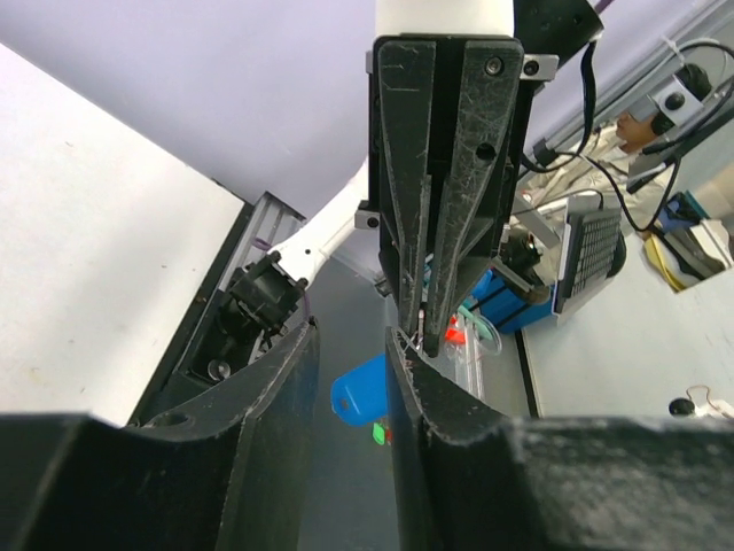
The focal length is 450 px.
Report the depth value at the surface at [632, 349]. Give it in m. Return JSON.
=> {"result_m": 2.288}
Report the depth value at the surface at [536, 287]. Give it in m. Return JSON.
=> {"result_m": 1.572}
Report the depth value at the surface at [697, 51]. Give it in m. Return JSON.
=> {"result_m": 0.580}
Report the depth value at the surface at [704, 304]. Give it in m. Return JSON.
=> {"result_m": 2.125}
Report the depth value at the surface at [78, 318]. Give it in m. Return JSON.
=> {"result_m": 0.513}
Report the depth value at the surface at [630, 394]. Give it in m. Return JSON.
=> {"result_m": 2.180}
